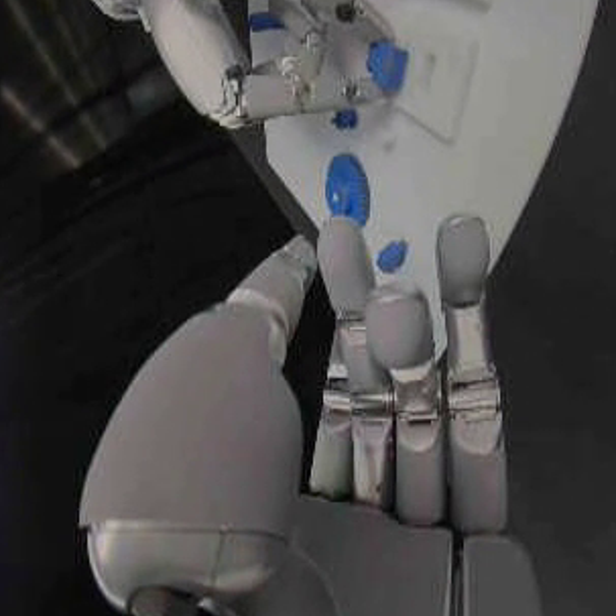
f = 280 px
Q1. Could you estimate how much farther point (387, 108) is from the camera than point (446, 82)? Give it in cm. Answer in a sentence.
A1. In this image, point (387, 108) is behind point (446, 82) by roughly 5.5 cm.

